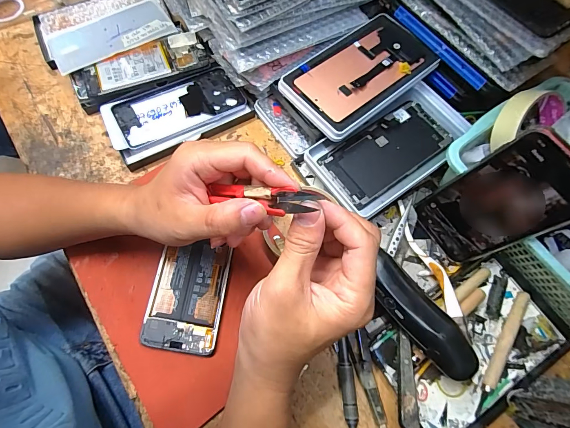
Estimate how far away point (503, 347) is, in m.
0.319
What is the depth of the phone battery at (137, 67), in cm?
44.1
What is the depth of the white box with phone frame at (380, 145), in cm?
38.1
